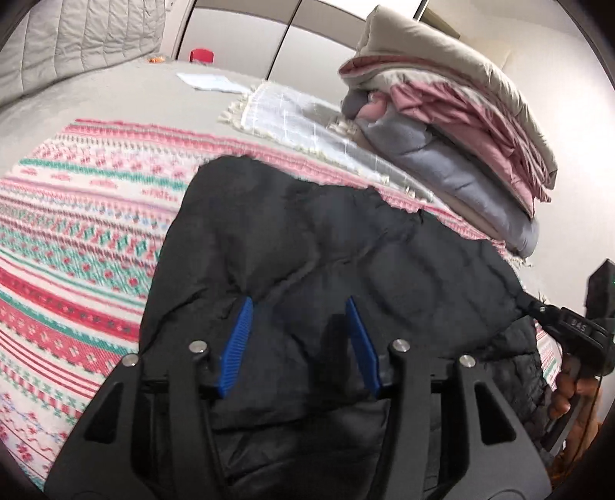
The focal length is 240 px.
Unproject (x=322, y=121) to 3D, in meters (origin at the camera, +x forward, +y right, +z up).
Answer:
(0.608, 0.080, 0.363)

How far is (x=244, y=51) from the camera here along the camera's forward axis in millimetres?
1262

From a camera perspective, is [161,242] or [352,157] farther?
[352,157]

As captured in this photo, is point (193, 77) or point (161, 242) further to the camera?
point (193, 77)

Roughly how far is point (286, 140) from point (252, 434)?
42.1 cm

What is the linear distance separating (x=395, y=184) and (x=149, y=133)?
473mm

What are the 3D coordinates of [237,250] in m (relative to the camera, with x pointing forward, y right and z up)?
(0.148, -0.037, -0.002)

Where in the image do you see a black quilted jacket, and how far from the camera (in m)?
[346,239], 0.183 m

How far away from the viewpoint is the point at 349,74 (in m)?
0.46

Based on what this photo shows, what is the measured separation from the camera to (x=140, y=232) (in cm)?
16.5

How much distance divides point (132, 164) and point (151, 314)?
0.20 metres

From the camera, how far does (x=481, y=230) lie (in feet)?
1.78

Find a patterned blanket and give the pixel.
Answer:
[77, 231]

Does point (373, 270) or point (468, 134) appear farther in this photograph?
point (468, 134)

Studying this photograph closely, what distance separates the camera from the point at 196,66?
29.92 inches

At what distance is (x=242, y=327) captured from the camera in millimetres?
98

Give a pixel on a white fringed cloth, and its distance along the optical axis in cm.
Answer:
[292,119], 49.8 cm

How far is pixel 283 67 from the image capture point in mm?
1361

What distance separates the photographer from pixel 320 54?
1285 millimetres

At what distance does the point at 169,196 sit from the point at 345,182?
0.27 metres
